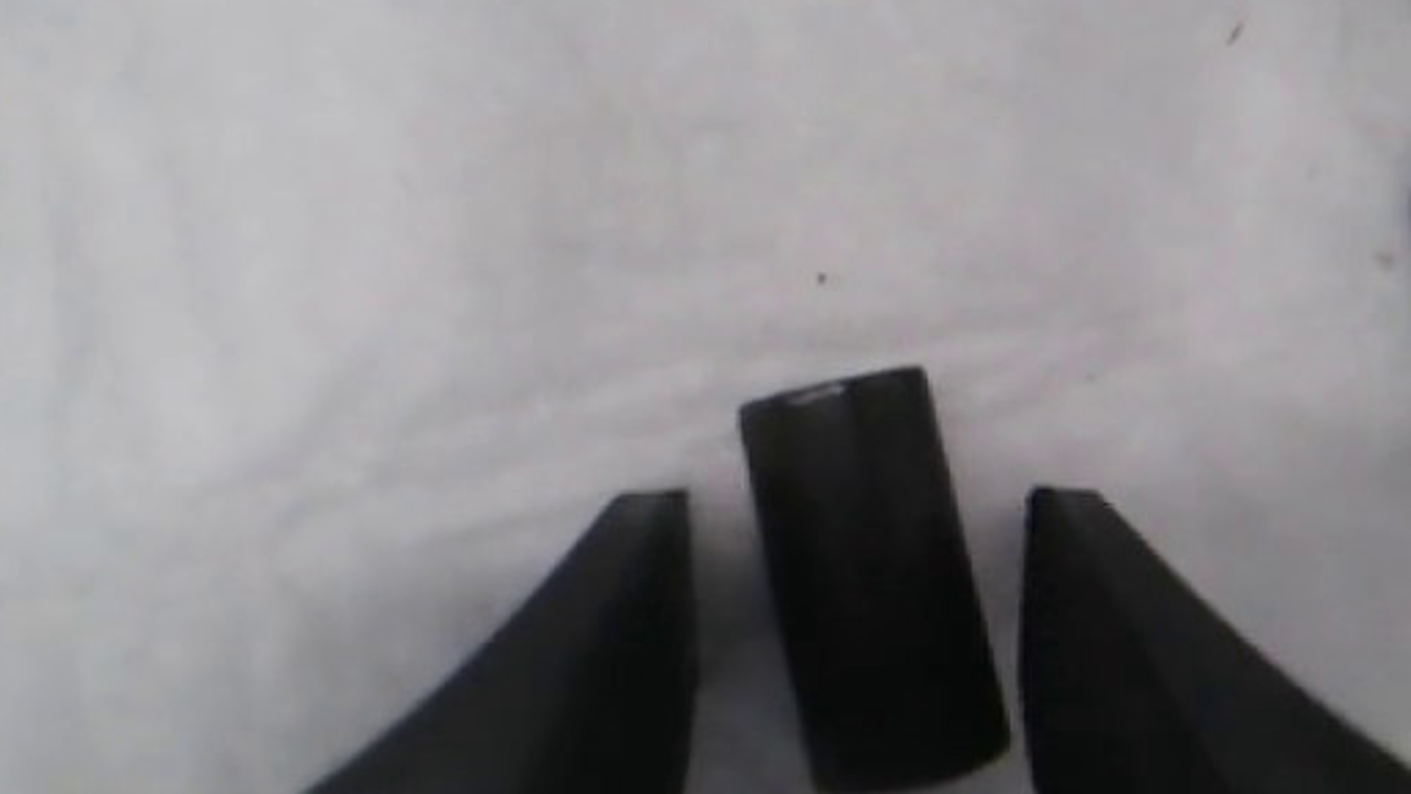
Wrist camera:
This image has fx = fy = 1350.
### Give the true size of the sleeve along its longest axis.
Options: 3 cm | 2 cm
3 cm

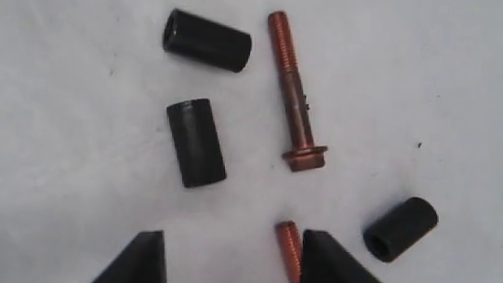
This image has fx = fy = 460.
### Give the true size of the black sleeve along its longest axis. A rough figure will do.
3 cm

